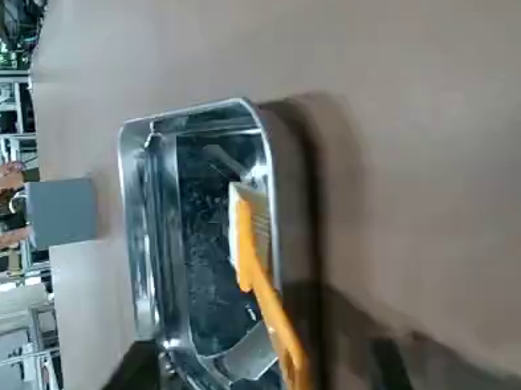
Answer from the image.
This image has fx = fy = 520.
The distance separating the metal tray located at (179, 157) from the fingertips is 21.4 centimetres.
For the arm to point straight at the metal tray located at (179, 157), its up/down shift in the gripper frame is 4.3 centimetres up.
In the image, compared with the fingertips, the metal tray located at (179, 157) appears higher.
